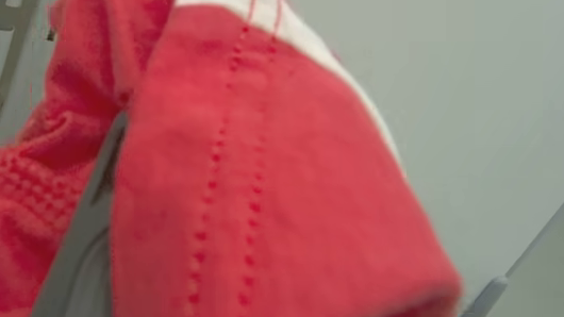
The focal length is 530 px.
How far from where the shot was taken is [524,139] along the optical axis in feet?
3.018

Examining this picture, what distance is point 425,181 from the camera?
87.9 centimetres

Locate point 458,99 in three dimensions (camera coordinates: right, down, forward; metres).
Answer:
(0.233, -0.084, 0.801)

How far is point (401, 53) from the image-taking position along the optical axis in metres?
0.705

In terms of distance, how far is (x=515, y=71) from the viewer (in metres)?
0.817

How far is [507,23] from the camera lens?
0.754 meters

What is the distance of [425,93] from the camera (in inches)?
30.14

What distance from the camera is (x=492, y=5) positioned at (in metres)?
0.724

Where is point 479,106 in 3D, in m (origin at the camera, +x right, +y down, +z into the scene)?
(0.267, -0.076, 0.829)

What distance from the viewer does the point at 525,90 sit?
852 millimetres

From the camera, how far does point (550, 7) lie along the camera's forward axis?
2.540 ft
